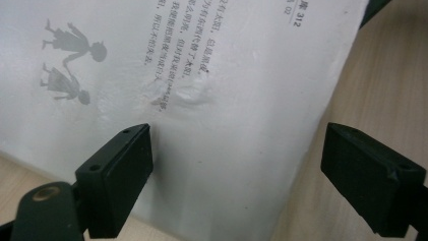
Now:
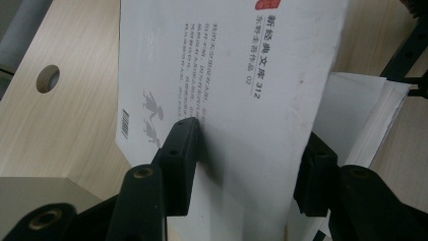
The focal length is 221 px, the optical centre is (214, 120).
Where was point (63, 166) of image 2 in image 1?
out of view
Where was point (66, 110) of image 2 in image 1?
out of view
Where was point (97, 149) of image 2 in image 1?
out of view
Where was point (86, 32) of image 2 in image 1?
out of view
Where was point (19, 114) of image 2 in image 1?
out of view
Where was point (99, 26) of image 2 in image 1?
out of view
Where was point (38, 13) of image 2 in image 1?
out of view
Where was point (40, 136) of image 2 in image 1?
out of view
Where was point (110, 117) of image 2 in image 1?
out of view
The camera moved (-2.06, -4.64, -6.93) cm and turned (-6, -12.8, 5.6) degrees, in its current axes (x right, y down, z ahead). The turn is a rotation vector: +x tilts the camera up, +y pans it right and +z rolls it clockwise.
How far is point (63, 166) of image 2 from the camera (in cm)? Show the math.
Same point in image 1: out of view, so can't triangulate
Depth ≈ 29.9 cm
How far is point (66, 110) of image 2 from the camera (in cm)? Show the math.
Same point in image 1: out of view, so can't triangulate
Depth ≈ 32.6 cm
